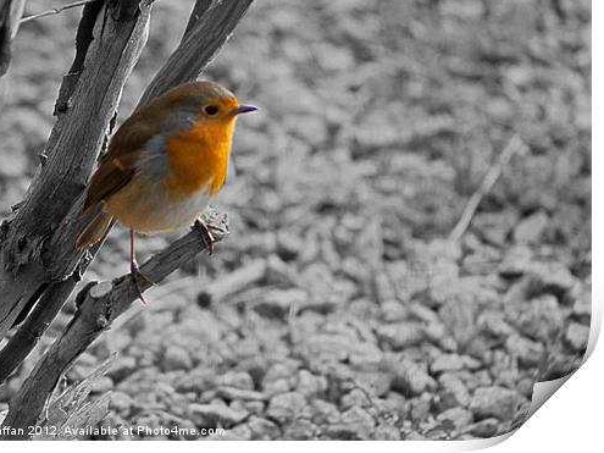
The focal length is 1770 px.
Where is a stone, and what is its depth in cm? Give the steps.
Pixel: (215, 415)
Endpoints: (189, 413), (247, 416)
Span in pixels = √((247 − 189)² + (416 − 413)²) = 58 px
Actual span ≈ 3.7 cm
Distance = focal length × actual span ÷ span in pixels = 1770 × 3.7 ÷ 58 = 112.9 cm
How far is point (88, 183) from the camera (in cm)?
104.5
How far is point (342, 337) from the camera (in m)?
1.222
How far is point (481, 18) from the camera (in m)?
1.289
